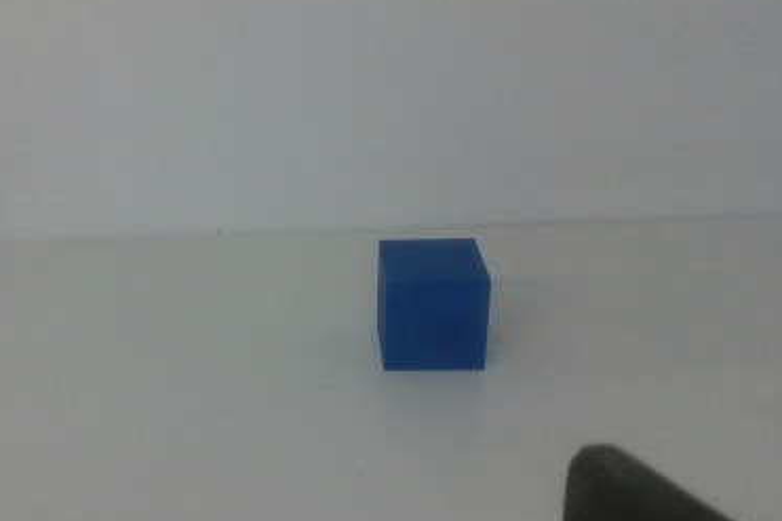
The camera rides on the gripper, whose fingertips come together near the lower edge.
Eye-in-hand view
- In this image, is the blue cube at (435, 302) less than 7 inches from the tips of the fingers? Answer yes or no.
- No.
